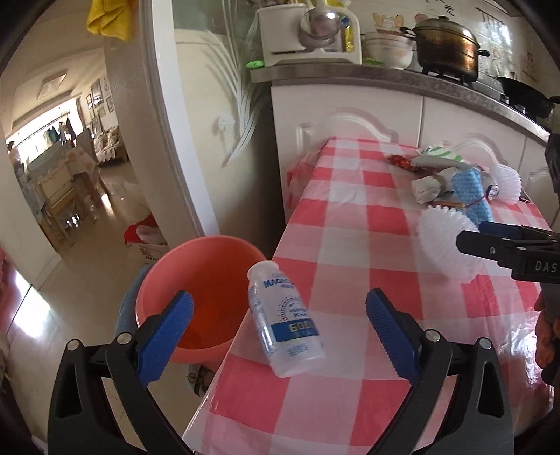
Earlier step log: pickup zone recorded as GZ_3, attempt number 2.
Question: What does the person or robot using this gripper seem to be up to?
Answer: Possibly picking up or sorting tabletop items

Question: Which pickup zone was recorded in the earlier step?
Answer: GZ_3

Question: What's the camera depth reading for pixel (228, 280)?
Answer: About 16.5 inches.

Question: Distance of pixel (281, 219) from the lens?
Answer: About 40.9 inches.

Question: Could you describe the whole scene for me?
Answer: A table with a red and white checked cloth stands in a home kitchen, with assorted items gathered near its far end. Behind it is a counter with pots and pans on top, and a doorway on the left opens onto another room. Dark gripper parts show along the bottom edge, and another black device reaches in from the right.

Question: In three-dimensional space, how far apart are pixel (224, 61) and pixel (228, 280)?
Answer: About 20.7 inches.

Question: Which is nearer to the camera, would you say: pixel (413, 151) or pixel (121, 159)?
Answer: Pixel (413, 151).

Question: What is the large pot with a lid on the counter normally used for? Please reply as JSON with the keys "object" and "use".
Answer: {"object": "large pot with a lid", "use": "cooking food such as soups or stews"}

